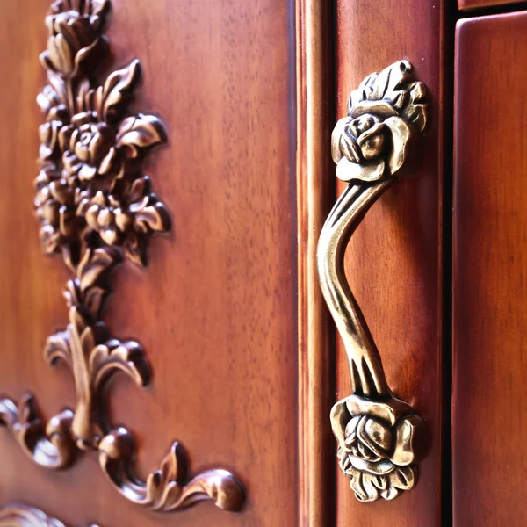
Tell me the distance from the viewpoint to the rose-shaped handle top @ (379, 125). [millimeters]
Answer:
316 millimeters.
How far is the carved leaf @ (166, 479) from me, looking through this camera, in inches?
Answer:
16.2 inches.
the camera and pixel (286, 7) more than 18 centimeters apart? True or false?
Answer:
True.
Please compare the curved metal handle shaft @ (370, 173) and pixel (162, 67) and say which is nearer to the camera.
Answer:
The curved metal handle shaft @ (370, 173).
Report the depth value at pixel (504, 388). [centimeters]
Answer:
31.1 centimeters.
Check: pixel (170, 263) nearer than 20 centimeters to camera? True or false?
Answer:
False.
